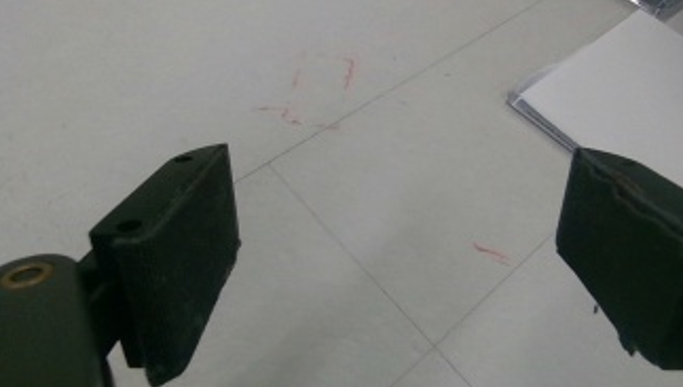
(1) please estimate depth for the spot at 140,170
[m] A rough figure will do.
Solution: Its depth is about 0.18 metres.
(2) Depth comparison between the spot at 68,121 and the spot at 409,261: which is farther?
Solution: the spot at 68,121
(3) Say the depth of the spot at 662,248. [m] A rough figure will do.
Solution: Roughly 0.07 metres from the viewpoint.
